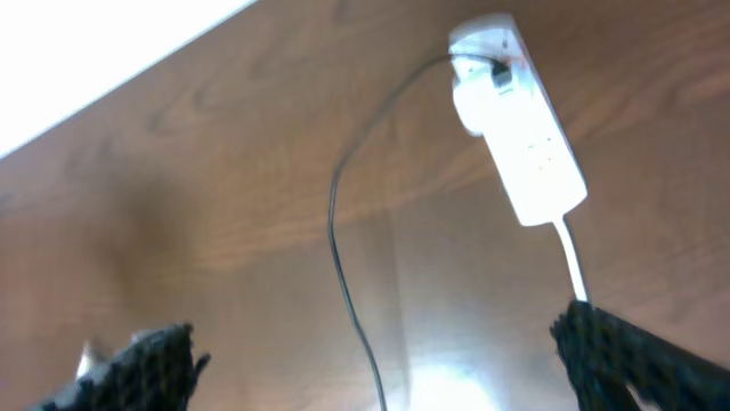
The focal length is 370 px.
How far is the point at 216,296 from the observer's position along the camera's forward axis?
0.50 metres

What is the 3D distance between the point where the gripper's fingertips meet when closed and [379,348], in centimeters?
34.5

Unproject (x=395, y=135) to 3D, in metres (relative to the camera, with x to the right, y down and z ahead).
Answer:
(0.039, -0.078, 0.427)

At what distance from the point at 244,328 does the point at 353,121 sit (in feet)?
0.98

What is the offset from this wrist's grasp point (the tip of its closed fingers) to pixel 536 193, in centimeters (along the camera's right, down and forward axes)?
(16.5, -4.4, 25.2)

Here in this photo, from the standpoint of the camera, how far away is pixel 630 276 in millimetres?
338

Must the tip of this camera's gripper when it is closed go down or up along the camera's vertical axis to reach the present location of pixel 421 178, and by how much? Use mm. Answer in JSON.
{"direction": "up", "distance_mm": 63}

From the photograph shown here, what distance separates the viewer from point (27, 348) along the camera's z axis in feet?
2.06

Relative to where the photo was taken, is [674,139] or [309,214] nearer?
[674,139]

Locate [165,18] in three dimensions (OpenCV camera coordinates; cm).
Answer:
(-28.0, -26.5, 52.6)

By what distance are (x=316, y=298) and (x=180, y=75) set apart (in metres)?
0.39

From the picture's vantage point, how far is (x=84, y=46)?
0.53m

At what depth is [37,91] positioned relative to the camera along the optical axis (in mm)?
587

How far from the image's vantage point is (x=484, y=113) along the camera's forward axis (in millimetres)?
341

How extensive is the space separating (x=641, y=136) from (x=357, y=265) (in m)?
0.31

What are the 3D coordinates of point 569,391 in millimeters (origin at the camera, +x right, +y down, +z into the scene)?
(198, 178, 348)

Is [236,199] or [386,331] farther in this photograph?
[236,199]

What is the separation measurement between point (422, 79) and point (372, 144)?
9.3 centimetres

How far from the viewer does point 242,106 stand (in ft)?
1.66

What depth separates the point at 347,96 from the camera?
45.1cm

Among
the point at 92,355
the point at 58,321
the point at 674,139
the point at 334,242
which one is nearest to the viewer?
the point at 674,139

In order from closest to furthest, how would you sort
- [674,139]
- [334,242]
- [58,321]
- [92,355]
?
[674,139]
[334,242]
[92,355]
[58,321]

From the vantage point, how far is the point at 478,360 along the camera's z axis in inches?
14.89

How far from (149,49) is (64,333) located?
18.85 inches

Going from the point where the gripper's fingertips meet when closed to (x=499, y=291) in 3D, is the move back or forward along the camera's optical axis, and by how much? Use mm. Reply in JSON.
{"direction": "forward", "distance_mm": 281}

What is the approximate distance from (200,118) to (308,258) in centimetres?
26.5
